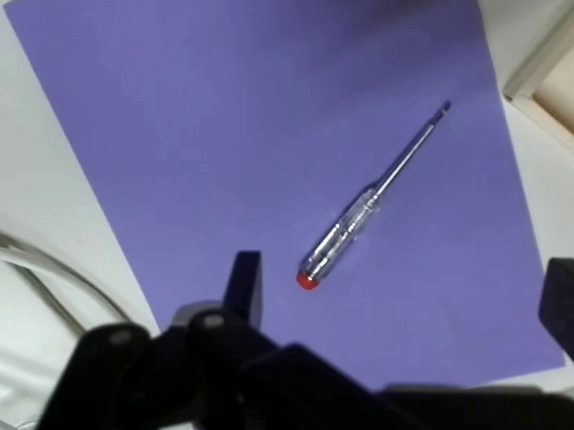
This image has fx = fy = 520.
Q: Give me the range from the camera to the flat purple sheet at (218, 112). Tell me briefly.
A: 32.0 cm, roughly.
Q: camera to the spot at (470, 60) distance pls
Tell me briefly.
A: The camera is 28.7 cm from the spot at (470, 60).
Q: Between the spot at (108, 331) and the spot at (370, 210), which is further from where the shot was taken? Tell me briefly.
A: That would be the spot at (370, 210).
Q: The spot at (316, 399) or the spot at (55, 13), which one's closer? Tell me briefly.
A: The spot at (316, 399) sits closer.
